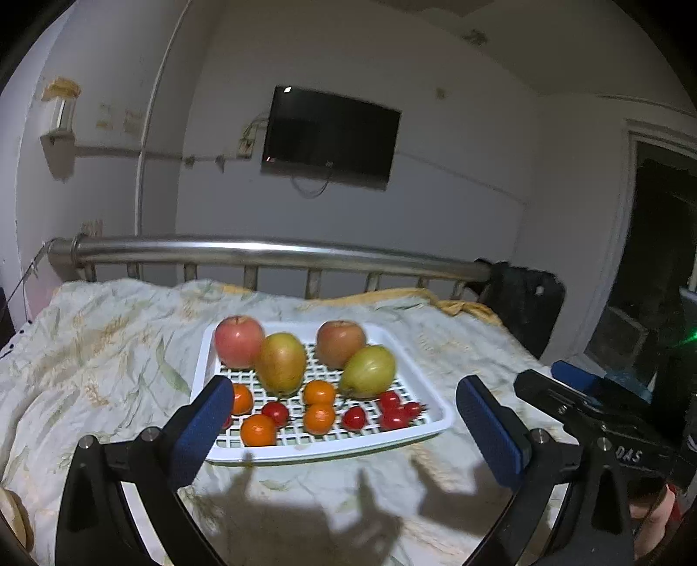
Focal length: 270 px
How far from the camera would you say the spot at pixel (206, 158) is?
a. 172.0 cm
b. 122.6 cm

b. 122.6 cm

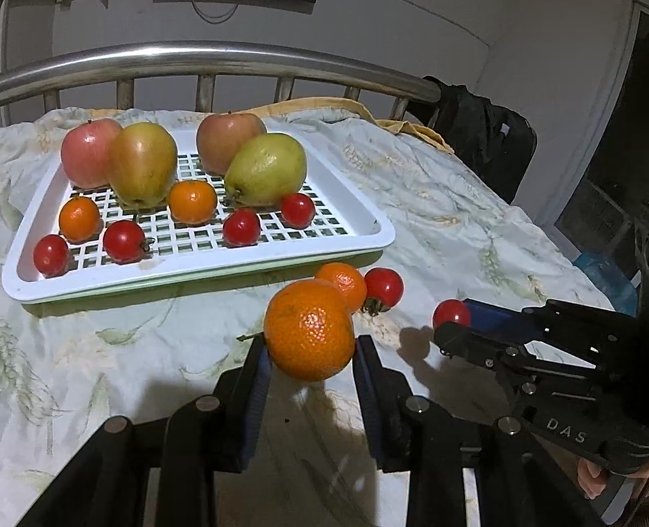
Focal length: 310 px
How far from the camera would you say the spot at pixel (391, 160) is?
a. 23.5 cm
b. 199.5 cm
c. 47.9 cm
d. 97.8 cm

c. 47.9 cm

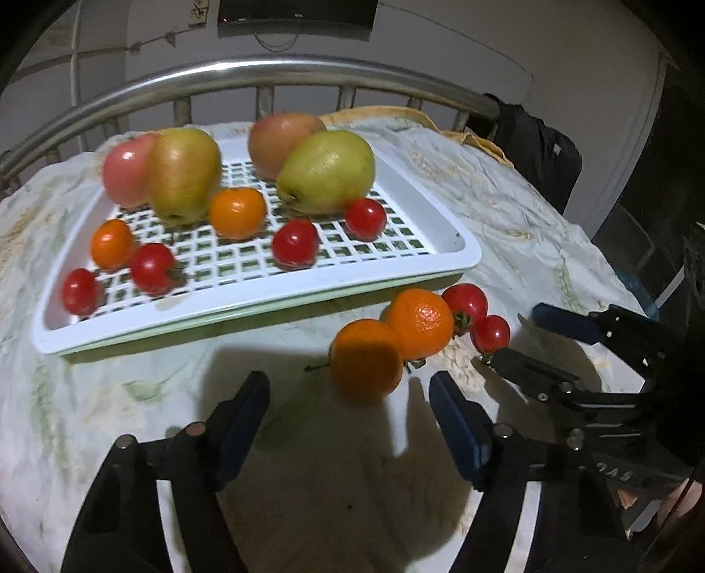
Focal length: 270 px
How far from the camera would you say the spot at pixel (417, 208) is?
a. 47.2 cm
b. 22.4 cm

b. 22.4 cm

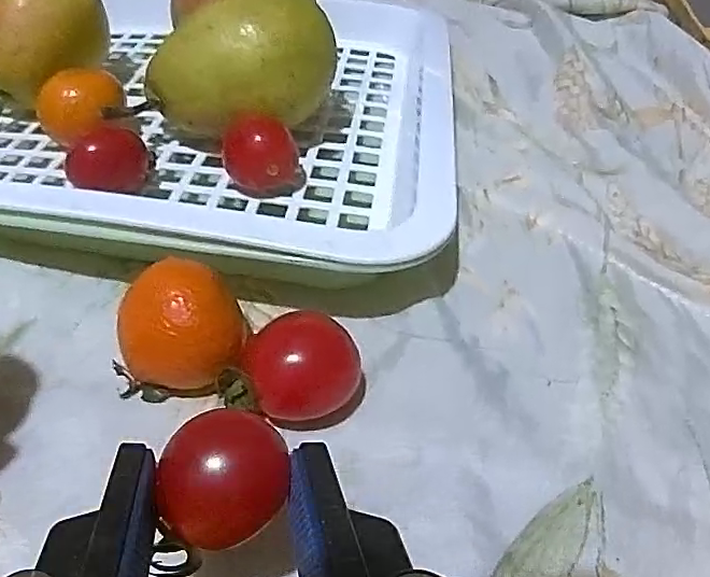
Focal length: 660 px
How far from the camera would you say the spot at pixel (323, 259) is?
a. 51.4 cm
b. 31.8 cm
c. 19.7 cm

c. 19.7 cm

